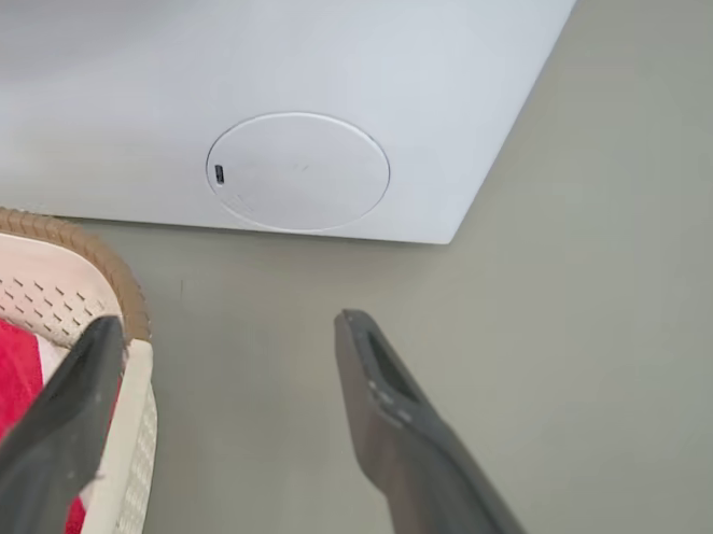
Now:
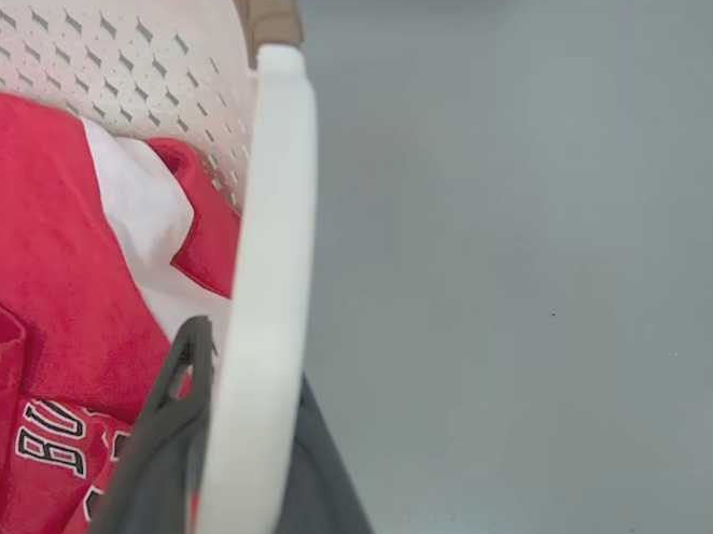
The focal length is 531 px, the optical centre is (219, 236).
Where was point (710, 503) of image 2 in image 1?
out of view
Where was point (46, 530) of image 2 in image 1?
out of view
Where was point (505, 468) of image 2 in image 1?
out of view
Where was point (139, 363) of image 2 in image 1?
out of view
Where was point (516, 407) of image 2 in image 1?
out of view
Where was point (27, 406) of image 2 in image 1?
out of view
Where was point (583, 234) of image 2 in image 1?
out of view
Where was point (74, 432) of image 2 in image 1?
out of view
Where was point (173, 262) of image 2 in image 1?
out of view
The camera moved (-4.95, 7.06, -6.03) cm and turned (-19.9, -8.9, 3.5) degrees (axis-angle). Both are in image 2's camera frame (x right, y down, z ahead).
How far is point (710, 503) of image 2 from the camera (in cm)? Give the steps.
Same point in image 1: out of view, so can't triangulate
Estimated depth: about 30.8 cm
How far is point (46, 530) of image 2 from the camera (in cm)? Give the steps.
Same point in image 1: out of view, so can't triangulate
Estimated depth: about 16.8 cm
